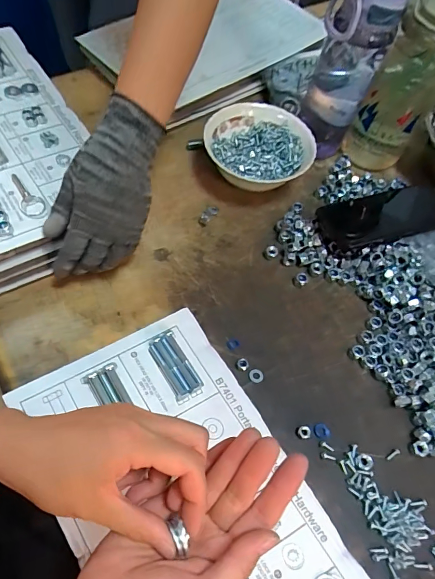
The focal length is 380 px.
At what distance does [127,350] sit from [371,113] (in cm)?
46.8

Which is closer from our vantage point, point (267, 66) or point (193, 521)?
point (193, 521)

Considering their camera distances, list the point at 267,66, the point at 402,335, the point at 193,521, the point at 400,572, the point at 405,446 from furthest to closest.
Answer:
the point at 267,66, the point at 402,335, the point at 405,446, the point at 400,572, the point at 193,521

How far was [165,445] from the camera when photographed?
0.21 m

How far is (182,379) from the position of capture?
40.3 cm

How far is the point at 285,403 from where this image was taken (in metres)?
0.42

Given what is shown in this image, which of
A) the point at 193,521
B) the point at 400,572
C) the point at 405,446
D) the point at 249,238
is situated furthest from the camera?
the point at 249,238

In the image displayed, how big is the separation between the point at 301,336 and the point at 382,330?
98 millimetres

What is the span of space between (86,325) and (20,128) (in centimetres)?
27.4

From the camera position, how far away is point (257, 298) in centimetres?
49.4

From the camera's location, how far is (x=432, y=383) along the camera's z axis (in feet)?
1.42

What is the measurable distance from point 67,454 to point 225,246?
1.246 ft

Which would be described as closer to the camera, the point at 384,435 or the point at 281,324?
the point at 384,435

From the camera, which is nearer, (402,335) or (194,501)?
(194,501)

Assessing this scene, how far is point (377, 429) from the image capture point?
0.42 metres

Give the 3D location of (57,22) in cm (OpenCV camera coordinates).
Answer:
(-40.7, -64.7, 106.4)

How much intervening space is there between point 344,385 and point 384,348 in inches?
2.68

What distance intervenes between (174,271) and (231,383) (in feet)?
0.54

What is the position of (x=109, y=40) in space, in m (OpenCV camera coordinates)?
(-0.189, -0.409, 0.727)

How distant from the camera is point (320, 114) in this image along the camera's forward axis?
24.61 inches

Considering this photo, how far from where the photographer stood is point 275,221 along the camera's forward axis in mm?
569

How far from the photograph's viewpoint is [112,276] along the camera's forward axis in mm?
475

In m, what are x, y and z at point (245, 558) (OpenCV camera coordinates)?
(0.017, 0.153, 0.197)
